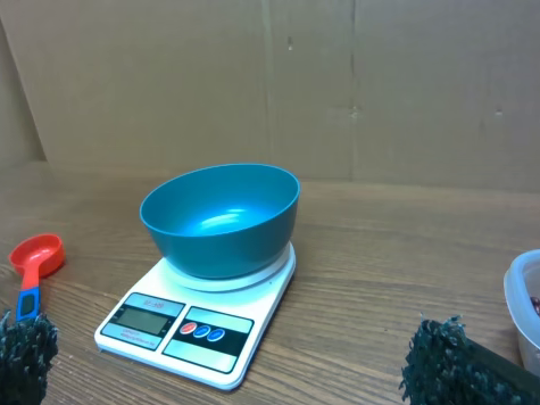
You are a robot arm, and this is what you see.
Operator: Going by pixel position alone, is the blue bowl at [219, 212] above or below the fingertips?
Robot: above
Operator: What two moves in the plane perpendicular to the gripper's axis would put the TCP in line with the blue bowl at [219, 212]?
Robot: left by 2.2 centimetres and down by 13.3 centimetres
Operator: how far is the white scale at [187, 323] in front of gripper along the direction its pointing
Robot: about 19.2 centimetres
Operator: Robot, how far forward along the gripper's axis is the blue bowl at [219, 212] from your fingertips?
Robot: about 34.9 centimetres
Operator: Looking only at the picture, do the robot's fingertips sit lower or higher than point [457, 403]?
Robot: higher
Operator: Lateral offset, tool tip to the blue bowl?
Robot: left by 2.2 centimetres
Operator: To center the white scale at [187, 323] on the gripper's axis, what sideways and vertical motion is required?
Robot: left by 4.6 centimetres and down by 17.2 centimetres
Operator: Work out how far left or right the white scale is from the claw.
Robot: left by 4.6 centimetres
